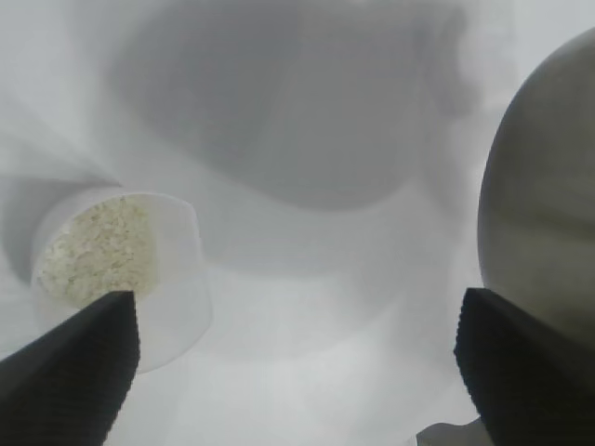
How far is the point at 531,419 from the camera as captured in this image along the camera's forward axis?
0.302 feet

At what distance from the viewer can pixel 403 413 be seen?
412mm

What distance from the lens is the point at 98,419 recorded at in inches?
4.07

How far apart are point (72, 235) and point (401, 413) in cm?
31.0

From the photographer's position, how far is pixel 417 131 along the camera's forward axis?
37.0 cm

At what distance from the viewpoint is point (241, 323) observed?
314 mm

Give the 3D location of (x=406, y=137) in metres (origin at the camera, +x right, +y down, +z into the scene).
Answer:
(0.078, -0.055, 0.365)

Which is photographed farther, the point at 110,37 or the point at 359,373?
the point at 359,373

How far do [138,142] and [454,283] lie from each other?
0.959 ft

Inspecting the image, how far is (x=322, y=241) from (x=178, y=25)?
16.5cm

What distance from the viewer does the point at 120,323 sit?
0.11 meters

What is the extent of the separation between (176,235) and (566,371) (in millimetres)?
226

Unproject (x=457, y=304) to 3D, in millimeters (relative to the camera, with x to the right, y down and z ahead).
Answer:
(138, 83, 430)

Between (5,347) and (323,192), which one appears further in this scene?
(323,192)

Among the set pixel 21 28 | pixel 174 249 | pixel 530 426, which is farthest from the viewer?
pixel 174 249

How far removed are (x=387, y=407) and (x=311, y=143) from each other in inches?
9.09

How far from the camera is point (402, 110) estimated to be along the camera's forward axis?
1.174 ft

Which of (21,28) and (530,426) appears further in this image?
(21,28)

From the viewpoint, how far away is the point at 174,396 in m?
0.29

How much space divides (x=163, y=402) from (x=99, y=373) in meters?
0.21

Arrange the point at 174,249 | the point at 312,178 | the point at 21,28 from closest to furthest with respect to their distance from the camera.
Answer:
the point at 21,28 < the point at 174,249 < the point at 312,178

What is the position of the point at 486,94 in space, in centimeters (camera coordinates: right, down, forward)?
(15.3, -9.7, 40.2)

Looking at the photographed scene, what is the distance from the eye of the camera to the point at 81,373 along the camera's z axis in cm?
9.6
